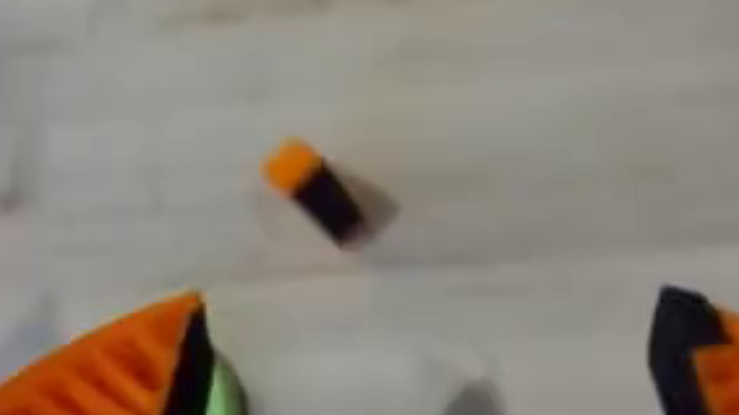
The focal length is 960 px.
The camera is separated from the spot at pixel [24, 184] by 48.1 centimeters.
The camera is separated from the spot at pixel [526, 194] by 42.7 centimeters.
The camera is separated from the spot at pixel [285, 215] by 44.8 centimeters.
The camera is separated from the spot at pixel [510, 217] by 42.6 centimeters.
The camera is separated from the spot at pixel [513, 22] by 45.4 centimeters.
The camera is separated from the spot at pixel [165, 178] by 46.6 centimeters.
